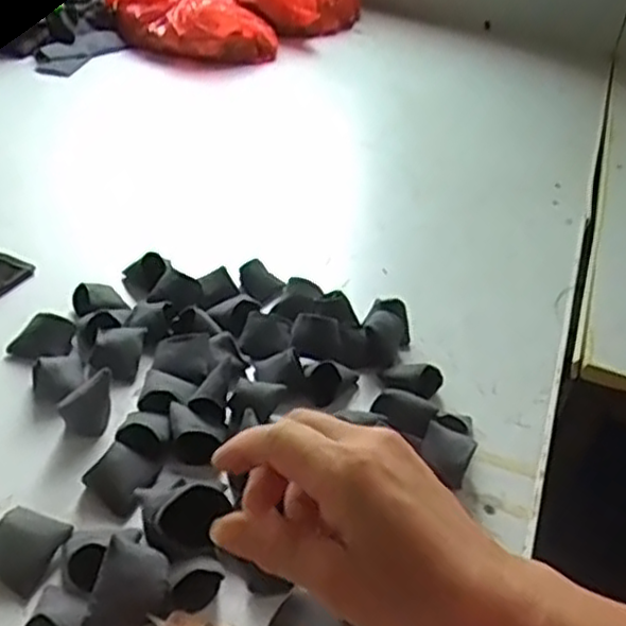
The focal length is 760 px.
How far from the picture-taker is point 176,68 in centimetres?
104.9

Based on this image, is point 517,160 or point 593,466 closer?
point 593,466

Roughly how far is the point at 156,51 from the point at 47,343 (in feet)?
2.03

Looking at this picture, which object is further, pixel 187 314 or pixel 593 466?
pixel 593 466

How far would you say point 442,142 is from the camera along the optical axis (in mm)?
886

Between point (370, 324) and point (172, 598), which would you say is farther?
point (370, 324)

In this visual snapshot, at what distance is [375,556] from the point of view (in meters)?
0.27

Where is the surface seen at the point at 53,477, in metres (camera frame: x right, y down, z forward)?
(-0.166, 0.106, 0.492)

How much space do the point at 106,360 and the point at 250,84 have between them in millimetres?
581

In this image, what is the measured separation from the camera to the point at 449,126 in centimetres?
89.6

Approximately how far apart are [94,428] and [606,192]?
599 millimetres

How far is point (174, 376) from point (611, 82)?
0.87 meters

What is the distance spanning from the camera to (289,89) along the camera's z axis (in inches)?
38.70

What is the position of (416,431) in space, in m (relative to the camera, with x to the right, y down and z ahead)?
(0.071, 0.081, 0.521)

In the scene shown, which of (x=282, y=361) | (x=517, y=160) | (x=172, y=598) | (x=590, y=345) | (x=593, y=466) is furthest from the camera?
(x=517, y=160)

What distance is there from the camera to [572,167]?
853mm

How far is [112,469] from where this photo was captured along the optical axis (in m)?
0.48

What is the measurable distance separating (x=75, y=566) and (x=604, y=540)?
56.7 centimetres

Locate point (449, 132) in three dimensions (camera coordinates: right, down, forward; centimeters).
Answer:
(16.3, -21.6, 89.3)

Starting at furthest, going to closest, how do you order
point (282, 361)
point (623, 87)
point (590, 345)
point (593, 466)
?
point (623, 87) > point (593, 466) > point (590, 345) > point (282, 361)

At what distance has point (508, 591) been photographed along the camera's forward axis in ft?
0.88

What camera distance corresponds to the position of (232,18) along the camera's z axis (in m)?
1.06

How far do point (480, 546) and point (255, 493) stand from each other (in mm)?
99
